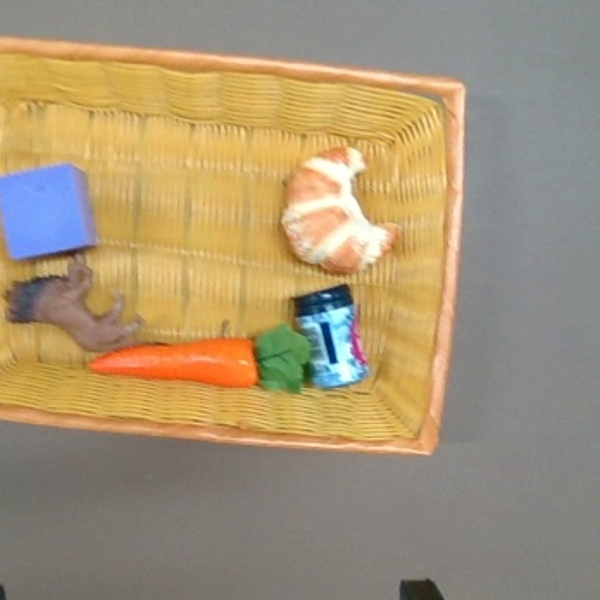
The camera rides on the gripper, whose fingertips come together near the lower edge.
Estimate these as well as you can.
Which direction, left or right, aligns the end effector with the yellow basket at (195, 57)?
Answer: Left, that's it.
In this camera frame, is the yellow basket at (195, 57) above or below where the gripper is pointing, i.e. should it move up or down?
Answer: Nudge it up.
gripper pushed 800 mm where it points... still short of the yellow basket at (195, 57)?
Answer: Nope
